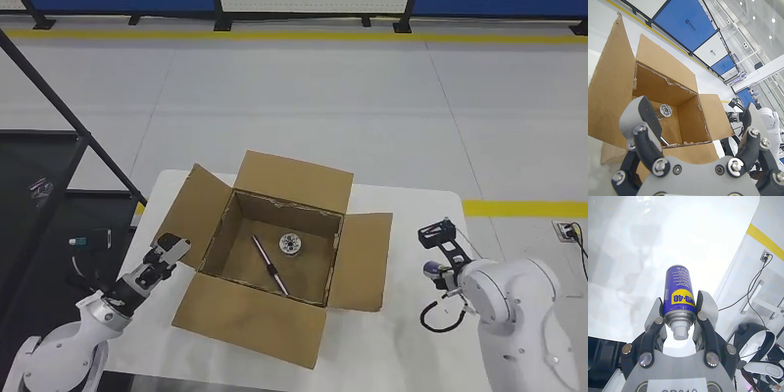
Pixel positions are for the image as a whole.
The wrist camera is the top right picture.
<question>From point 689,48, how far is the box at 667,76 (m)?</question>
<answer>3.005 m</answer>
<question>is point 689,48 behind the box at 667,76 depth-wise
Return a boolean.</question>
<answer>true</answer>
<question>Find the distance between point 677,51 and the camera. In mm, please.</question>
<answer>2591 mm</answer>
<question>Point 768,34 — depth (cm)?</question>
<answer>559.5 cm</answer>
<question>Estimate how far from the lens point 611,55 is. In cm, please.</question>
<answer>15.4 cm</answer>
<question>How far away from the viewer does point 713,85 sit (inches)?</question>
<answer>146.7 in</answer>
